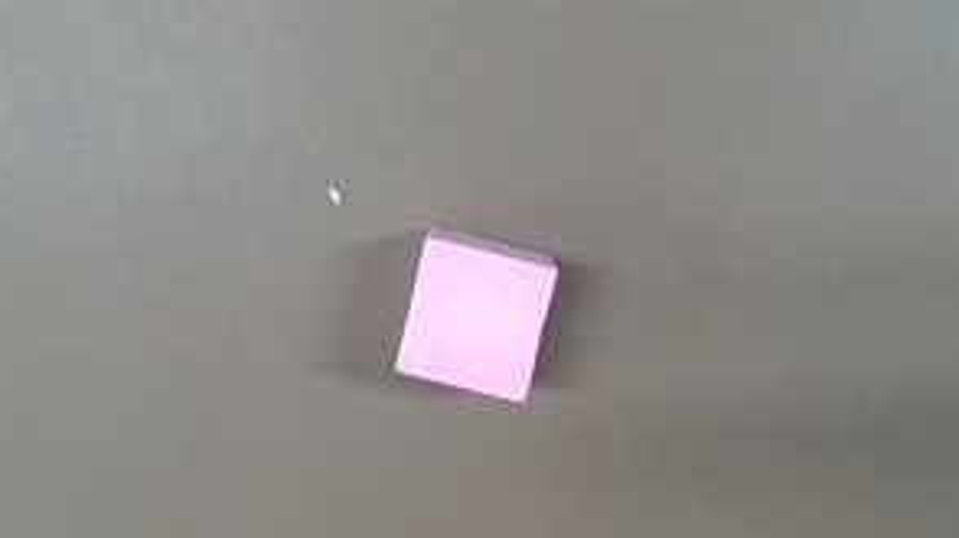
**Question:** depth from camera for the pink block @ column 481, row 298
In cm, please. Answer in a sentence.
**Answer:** Along the camera's viewing axis, the pink block @ column 481, row 298 is 56.1 centimeters out.

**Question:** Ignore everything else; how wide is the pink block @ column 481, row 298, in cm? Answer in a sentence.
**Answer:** A grasp on the pink block @ column 481, row 298 requires a jaw opening of about 5.8 centimeters.

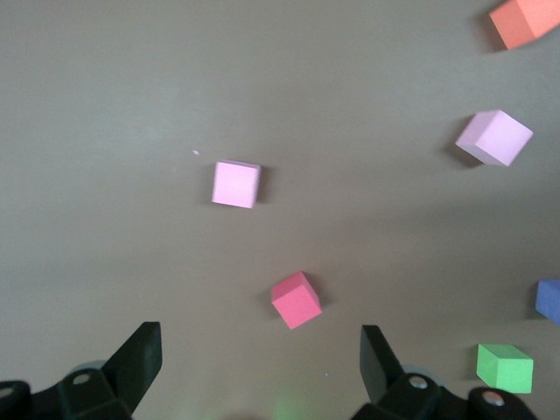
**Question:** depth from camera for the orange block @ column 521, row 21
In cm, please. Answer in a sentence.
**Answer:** Along the camera's viewing axis, the orange block @ column 521, row 21 is 47.4 centimeters out.

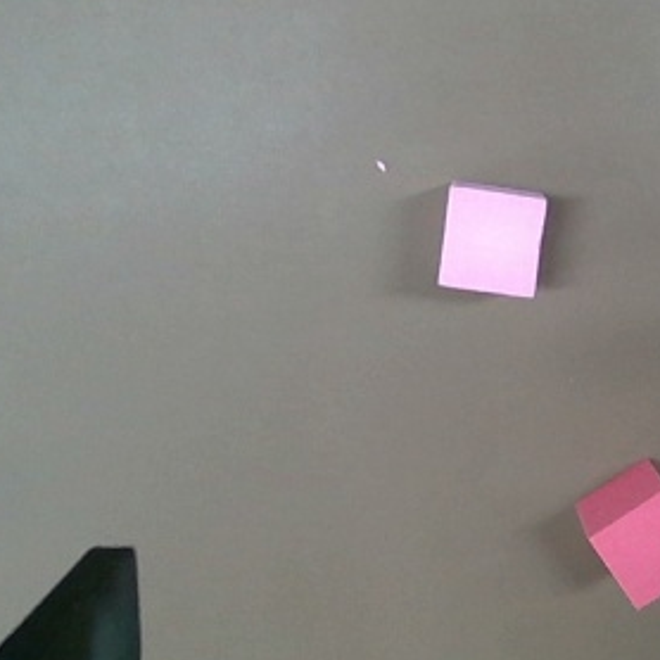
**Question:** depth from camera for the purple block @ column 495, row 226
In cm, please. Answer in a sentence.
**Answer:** Along the camera's viewing axis, the purple block @ column 495, row 226 is 56.5 centimeters out.

